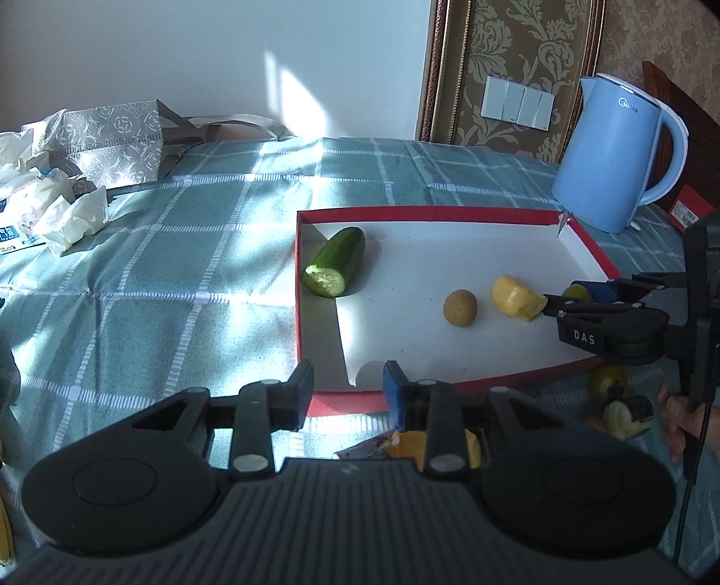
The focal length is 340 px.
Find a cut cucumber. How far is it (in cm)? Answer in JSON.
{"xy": [335, 261], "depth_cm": 25.6}
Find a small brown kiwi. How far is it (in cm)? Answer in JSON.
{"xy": [460, 306], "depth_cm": 23.4}
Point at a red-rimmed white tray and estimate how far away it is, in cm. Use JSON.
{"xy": [450, 213], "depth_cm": 32.7}
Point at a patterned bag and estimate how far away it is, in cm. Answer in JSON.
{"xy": [113, 140], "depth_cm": 36.2}
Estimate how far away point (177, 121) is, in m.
0.448
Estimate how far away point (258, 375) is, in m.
0.215
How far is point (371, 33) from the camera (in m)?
0.527
